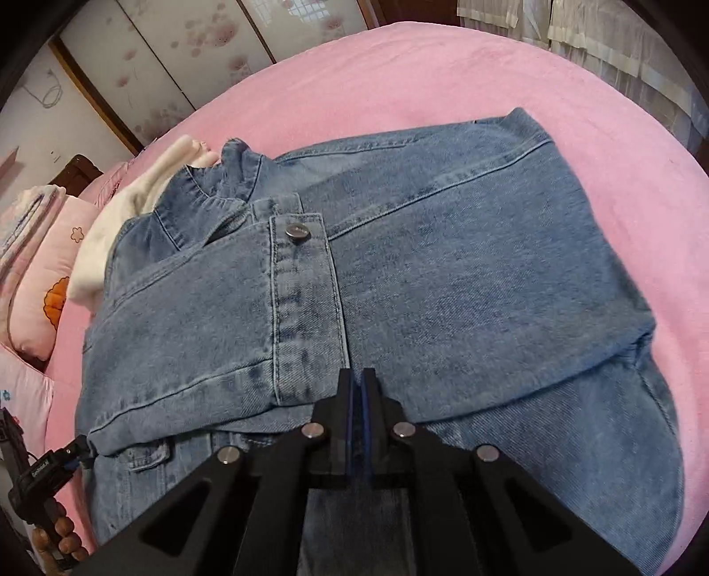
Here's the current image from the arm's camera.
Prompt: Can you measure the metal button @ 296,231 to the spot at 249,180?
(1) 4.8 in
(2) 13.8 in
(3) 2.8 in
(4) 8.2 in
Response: 1

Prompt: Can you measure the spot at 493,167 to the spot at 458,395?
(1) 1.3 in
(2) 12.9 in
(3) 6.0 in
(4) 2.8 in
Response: 3

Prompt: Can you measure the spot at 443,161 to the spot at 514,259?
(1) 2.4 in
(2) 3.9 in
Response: 2

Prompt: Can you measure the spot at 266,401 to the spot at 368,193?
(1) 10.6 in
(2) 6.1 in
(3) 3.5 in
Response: 2

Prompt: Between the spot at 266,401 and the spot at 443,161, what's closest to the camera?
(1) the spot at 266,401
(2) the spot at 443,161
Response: 1

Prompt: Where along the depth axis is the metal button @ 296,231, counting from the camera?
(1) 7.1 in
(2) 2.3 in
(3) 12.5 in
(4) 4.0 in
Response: 1

